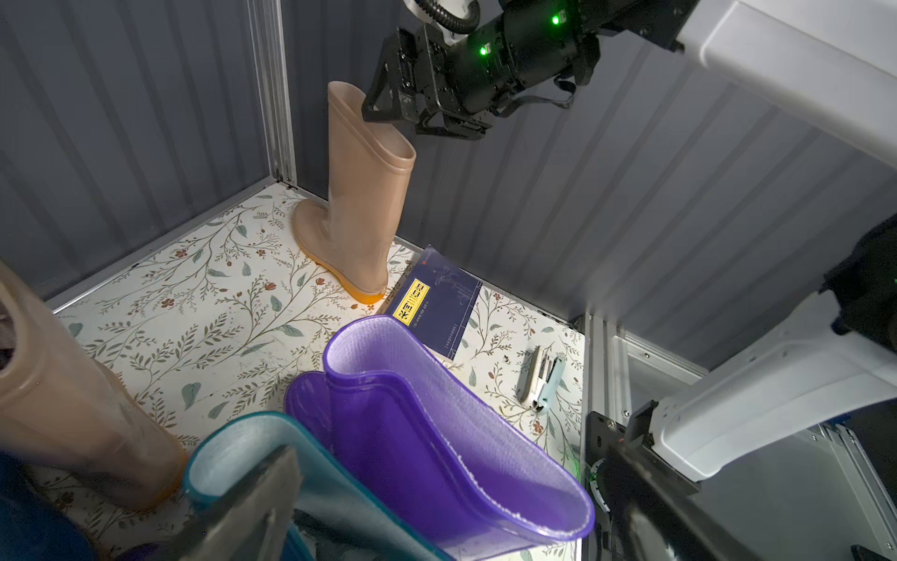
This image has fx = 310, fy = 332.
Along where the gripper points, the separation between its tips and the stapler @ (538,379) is 313 mm.
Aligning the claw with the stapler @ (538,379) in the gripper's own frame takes 142 mm to the right and 267 mm down.
